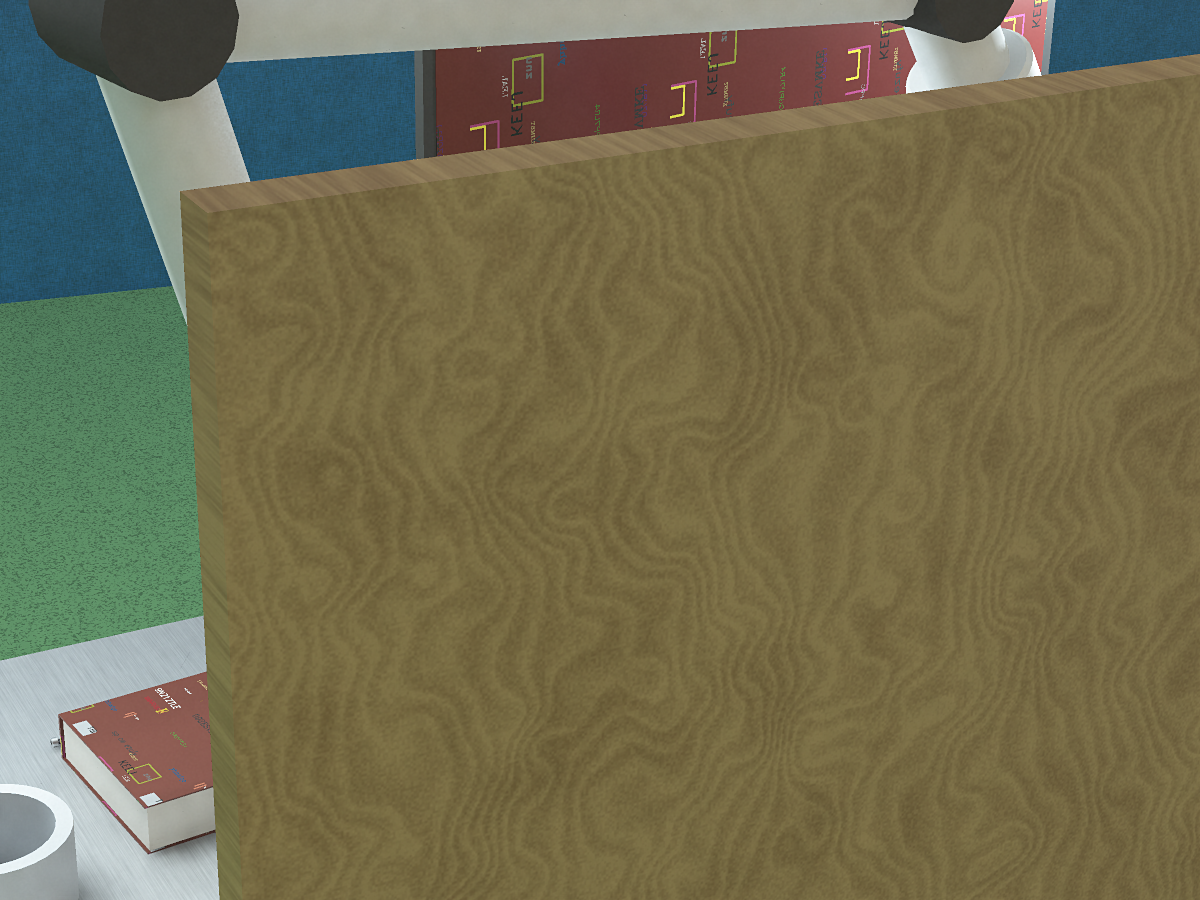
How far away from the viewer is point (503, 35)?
1090mm

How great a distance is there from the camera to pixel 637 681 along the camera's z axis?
0.696m

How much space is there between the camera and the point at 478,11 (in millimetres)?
1070

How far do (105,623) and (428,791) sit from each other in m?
2.735

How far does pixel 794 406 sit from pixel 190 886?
757 mm

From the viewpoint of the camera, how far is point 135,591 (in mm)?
3416

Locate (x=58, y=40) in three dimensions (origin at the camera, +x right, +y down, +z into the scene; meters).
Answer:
(-0.231, -0.175, 0.993)

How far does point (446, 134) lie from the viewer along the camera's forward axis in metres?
1.355

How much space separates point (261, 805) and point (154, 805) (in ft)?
2.411

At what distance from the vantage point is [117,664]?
1.571m

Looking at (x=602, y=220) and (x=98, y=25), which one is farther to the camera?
(x=98, y=25)

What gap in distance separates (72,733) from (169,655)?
0.154 metres

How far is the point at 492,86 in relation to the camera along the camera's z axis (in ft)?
4.481

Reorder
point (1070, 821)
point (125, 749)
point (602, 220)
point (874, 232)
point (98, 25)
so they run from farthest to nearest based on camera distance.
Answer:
point (125, 749) > point (98, 25) > point (1070, 821) > point (874, 232) > point (602, 220)

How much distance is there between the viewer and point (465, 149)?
4.488ft

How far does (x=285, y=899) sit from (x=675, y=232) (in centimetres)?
21.9

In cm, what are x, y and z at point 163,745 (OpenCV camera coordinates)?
(-26.5, 18.0, 141.3)

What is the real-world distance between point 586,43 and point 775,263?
0.764 meters

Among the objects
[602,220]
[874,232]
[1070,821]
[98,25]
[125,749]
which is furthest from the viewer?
[125,749]

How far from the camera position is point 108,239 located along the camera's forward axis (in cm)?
455.0

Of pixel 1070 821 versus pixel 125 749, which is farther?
pixel 125 749

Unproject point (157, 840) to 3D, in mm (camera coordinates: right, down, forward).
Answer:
(-260, 229, 1365)

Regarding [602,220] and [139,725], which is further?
[139,725]
